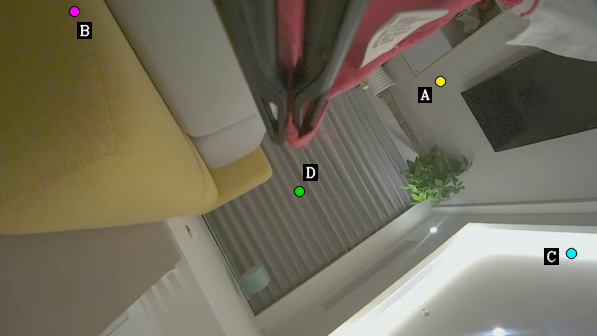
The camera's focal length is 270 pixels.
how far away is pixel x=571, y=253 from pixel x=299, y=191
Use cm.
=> 291
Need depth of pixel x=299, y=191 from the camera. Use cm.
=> 384
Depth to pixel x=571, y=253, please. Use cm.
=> 244
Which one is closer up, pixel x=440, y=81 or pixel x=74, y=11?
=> pixel x=74, y=11
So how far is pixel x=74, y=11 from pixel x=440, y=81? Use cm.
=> 336
